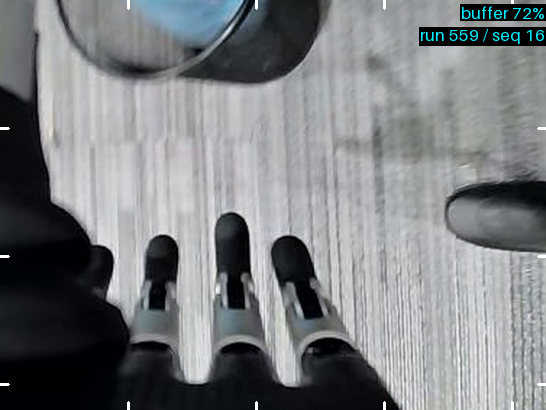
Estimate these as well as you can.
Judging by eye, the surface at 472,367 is 21 inches from the camera.
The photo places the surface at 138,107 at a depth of 25 inches.
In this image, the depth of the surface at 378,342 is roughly 22 inches.
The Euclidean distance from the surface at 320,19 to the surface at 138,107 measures 11 inches.
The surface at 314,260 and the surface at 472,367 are 7 inches apart.
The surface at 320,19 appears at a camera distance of 21 inches.
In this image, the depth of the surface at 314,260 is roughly 22 inches.
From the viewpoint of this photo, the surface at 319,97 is 21 inches away.
